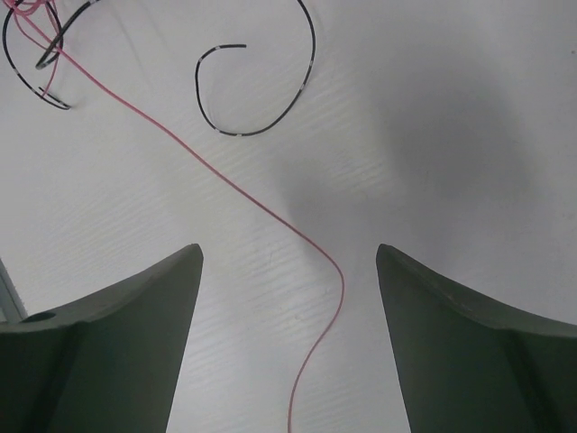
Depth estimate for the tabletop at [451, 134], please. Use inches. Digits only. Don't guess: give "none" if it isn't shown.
6.9

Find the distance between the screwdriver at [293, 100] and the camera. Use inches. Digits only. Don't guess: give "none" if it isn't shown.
none

